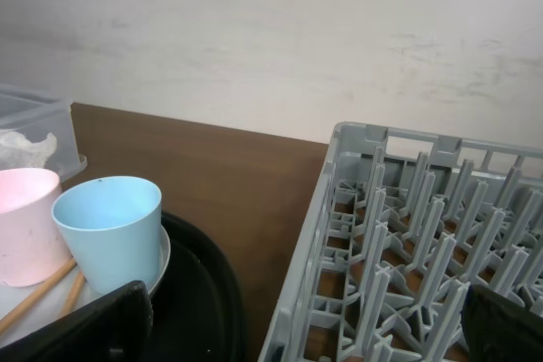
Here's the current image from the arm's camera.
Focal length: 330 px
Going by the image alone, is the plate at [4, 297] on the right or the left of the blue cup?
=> Left.
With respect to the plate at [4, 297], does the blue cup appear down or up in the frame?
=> Up.
